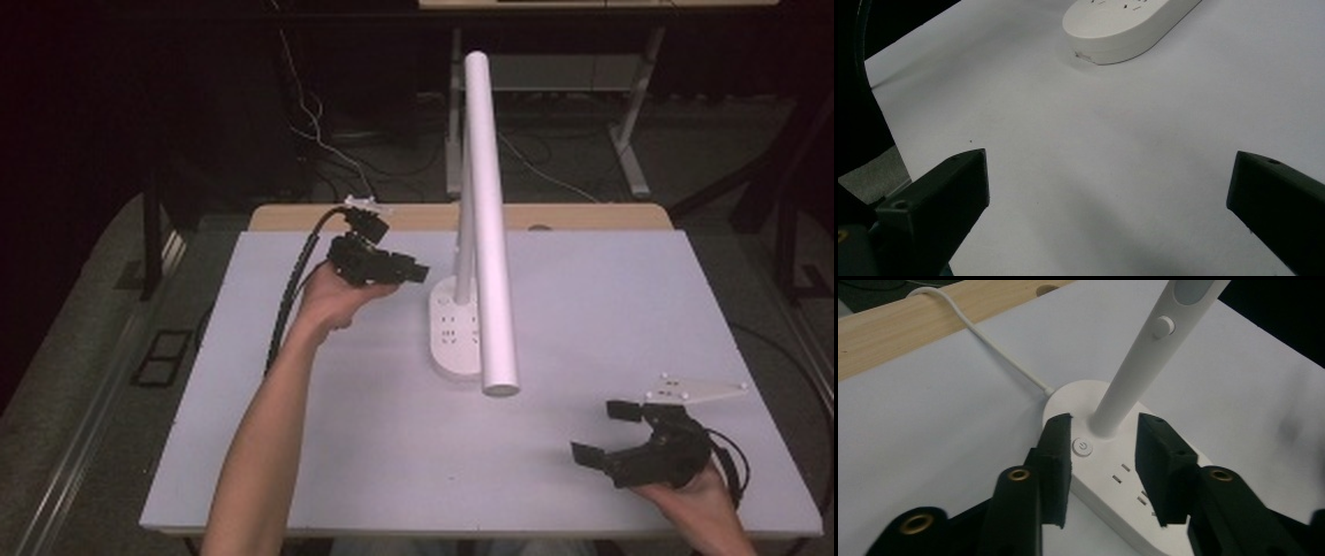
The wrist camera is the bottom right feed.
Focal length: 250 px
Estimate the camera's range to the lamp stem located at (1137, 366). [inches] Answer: about 5.5 inches
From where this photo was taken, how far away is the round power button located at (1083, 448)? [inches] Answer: about 7.7 inches
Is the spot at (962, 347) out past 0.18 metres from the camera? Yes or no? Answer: yes
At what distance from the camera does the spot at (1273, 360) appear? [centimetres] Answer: about 38.2 centimetres
